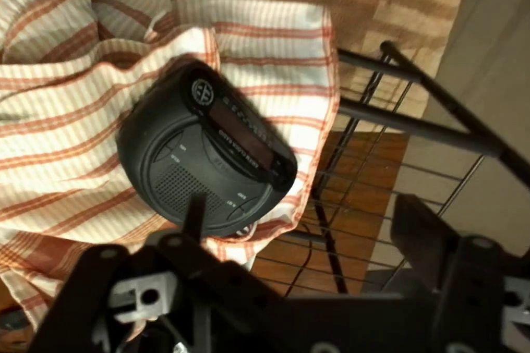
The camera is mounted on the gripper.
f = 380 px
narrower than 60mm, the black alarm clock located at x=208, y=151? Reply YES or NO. NO
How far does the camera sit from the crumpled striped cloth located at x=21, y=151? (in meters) about 0.263m
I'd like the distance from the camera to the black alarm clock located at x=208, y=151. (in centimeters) about 28.0cm
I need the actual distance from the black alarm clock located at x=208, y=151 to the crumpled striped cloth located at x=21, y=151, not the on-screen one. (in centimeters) about 12.9cm
